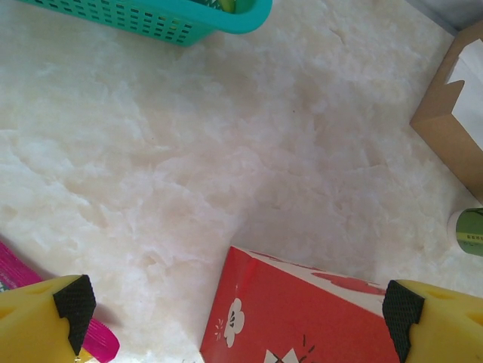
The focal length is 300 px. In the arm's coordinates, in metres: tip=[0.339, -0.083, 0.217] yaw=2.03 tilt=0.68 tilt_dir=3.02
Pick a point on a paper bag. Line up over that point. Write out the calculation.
Paper bag: at (281, 311)
Where the gripper would land: (150, 239)
Offset right in the image ≈ 0.068 m
Offset up in the image ≈ -0.039 m
Image right, in the arm's axes = (cos(yaw), sin(yaw)) = (cos(2.03), sin(2.03)) = (-0.443, 0.896)
Image up, in the arm's axes = (-sin(yaw), cos(yaw)) = (-0.896, -0.443)
Move = offset right × image right + offset up × image up = 0.068 × (-0.443, 0.896) + (-0.039) × (-0.896, -0.443) = (0.005, 0.078) m
Target = tip + move = (0.339, -0.083) + (0.005, 0.078) = (0.344, -0.005) m
Length of the move = √(0.005² + 0.078²) = 0.078 m
Lined up already (within 0.02 m)? 0.078 ≥ 0.02, so no
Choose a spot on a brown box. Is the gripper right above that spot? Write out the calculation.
Brown box: at (433, 121)
Where the gripper would land: (150, 239)
Offset right in the image ≈ 0.351 m
Offset up in the image ≈ 0.149 m
Image right, in the arm's axes = (cos(yaw), sin(yaw)) = (cos(2.03), sin(2.03)) = (-0.443, 0.896)
Image up, in the arm's axes = (-sin(yaw), cos(yaw)) = (-0.896, -0.443)
Move = offset right × image right + offset up × image up = 0.351 × (-0.443, 0.896) + 0.149 × (-0.896, -0.443) = (-0.289, 0.248) m
Target = tip + move = (0.339, -0.083) + (-0.289, 0.248) = (0.050, 0.165) m
Length of the move = √((-0.289)² + 0.248²) = 0.381 m
Lined up (within 0.02 m)? 0.381 ≥ 0.02, so no
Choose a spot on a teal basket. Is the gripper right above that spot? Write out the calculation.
Teal basket: at (153, 24)
Where the gripper would land: (150, 239)
Offset right in the image ≈ -0.011 m
Offset up in the image ≈ 0.184 m
Image right, in the arm's axes = (cos(yaw), sin(yaw)) = (cos(2.03), sin(2.03)) = (-0.443, 0.896)
Image up, in the arm's axes = (-sin(yaw), cos(yaw)) = (-0.896, -0.443)
Move = offset right × image right + offset up × image up = -0.011 × (-0.443, 0.896) + 0.184 × (-0.896, -0.443) = (-0.160, -0.091) m
Target = tip + move = (0.339, -0.083) + (-0.160, -0.091) = (0.179, -0.174) m
Length of the move = √((-0.160)² + (-0.091)²) = 0.184 m
Lined up (within 0.02 m)? 0.184 ≥ 0.02, so no
